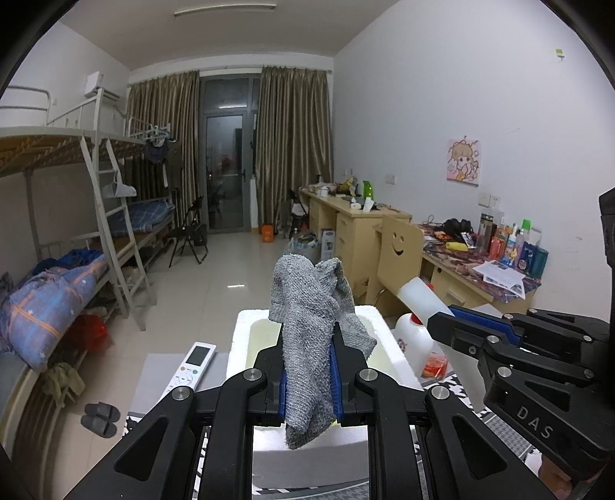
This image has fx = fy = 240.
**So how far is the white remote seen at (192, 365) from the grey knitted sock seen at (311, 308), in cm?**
I'd say 36.1 centimetres.

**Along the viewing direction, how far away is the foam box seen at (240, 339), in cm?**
Somewhere near 23.4 centimetres.

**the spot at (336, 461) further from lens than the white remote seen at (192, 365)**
Nope

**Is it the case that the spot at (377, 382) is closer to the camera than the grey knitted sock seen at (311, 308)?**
Yep

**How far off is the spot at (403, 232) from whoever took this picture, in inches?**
Somewhere near 43.9 inches.

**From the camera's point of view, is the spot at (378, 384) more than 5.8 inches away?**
Nope

